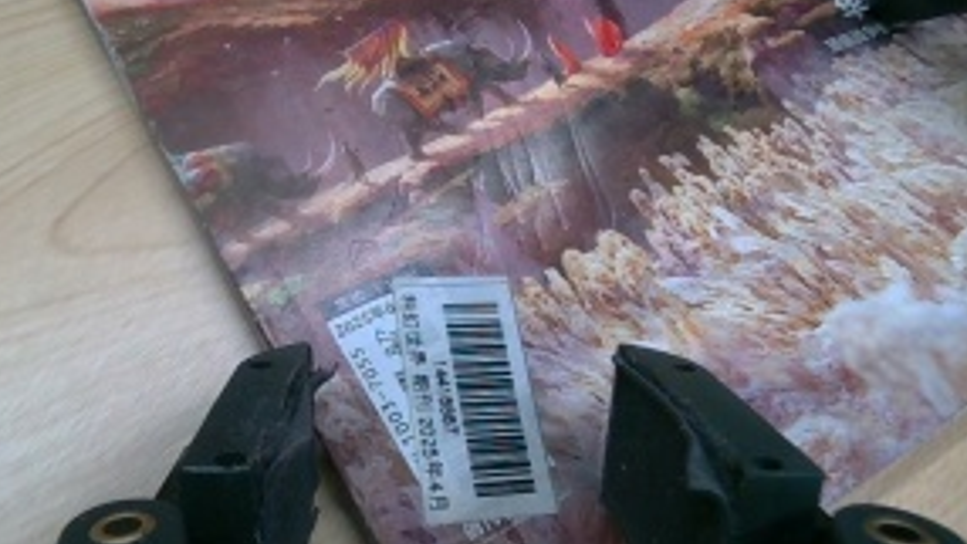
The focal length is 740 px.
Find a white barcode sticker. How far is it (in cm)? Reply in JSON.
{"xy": [475, 400], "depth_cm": 9.9}
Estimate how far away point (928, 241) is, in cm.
14.5
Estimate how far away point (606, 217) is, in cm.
12.5
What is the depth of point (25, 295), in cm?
11.6
